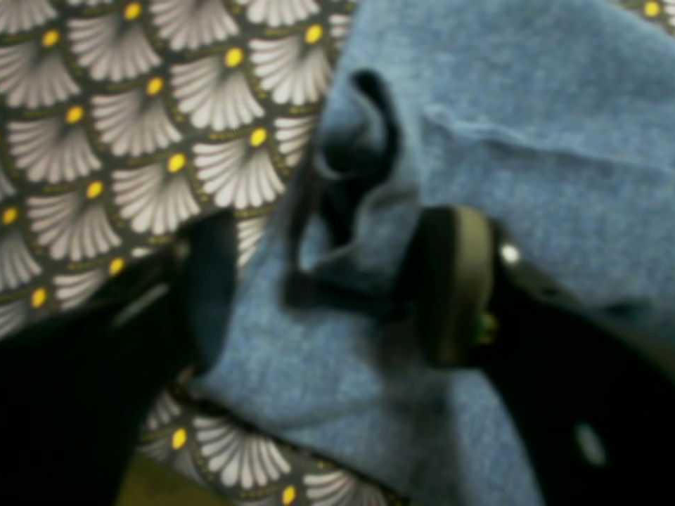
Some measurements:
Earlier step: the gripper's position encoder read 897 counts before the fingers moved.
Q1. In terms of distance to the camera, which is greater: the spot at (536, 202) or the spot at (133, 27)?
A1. Farther: the spot at (133, 27)

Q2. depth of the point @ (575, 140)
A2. I'd say 4.3 inches.

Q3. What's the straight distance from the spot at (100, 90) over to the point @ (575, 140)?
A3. 5.9 inches

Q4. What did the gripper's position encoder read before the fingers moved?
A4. 897 counts

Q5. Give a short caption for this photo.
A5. Gripper over blue cloth on a patterned surface

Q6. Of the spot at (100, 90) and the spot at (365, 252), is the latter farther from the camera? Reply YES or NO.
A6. NO

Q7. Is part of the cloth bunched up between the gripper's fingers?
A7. Yes, a fold of the cloth sticks up between the two fingers.

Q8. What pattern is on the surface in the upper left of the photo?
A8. Repeating pale fans with yellow dots

